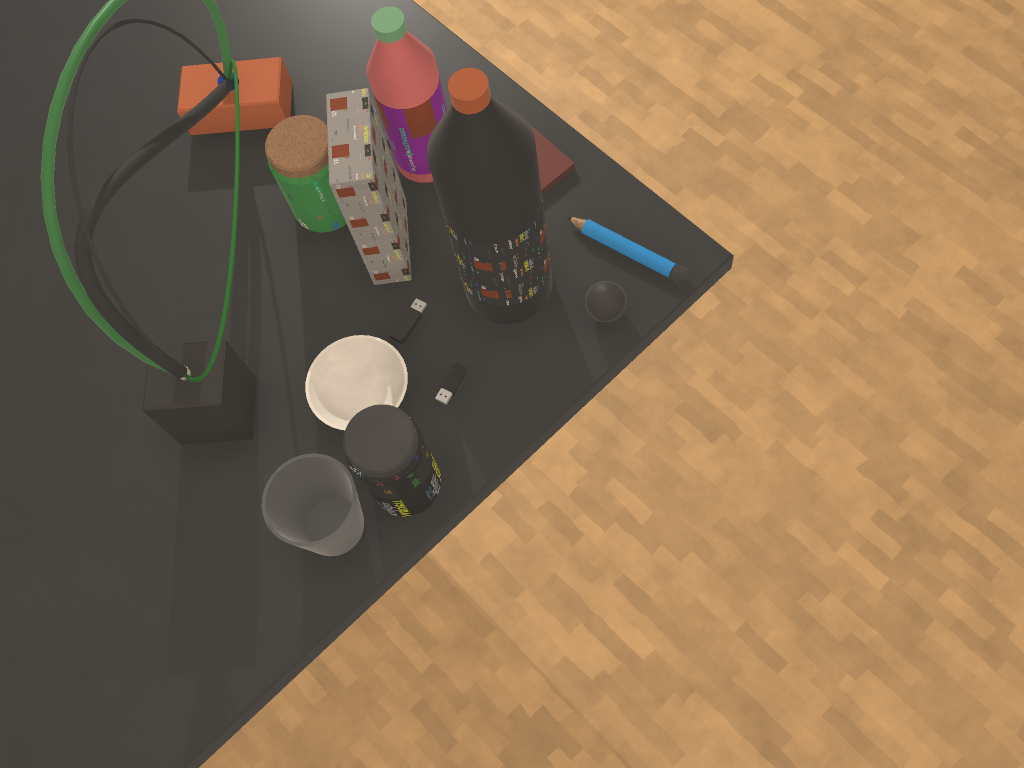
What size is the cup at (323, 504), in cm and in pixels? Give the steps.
Actual span: about 8.8 cm
Edges: (266, 485), (363, 518)
Span in the image = sqrt((363 - 266)^2 + (518 - 485)^2) = 102 px
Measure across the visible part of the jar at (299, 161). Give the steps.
Actual span: about 12.1 cm
Edges: (291, 117), (314, 231)
Span in the image = sqrt((314 - 291)^2 + (231 - 117)^2) = 116 px
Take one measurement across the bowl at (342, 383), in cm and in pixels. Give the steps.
Actual span: about 9.8 cm
Edges: (307, 398), (402, 359)
Span in the image = sqrt((402 - 307)^2 + (398 - 359)^2) = 103 px
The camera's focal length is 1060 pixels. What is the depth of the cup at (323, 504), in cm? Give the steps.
Depth = focal length * actual span / span in the image = 1060 * 8.8 / 102 = 91.5 cm
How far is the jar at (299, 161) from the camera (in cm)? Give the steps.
Depth = focal length * actual span / span in the image = 1060 * 12.1 / 116 = 110.6 cm
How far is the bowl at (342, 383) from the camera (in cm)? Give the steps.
Depth = focal length * actual span / span in the image = 1060 * 9.8 / 103 = 100.9 cm
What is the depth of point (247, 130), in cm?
117.1
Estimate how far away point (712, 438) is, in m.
1.67
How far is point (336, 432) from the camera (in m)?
1.02
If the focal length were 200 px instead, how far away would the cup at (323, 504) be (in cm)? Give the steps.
Depth = focal length * actual span / span in the image = 200 * 8.8 / 102 = 17.3 cm
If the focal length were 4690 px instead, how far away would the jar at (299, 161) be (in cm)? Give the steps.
Depth = focal length * actual span / span in the image = 4690 * 12.1 / 116 = 489.2 cm
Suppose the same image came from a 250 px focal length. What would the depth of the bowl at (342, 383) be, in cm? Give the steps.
Depth = focal length * actual span / span in the image = 250 * 9.8 / 103 = 23.8 cm
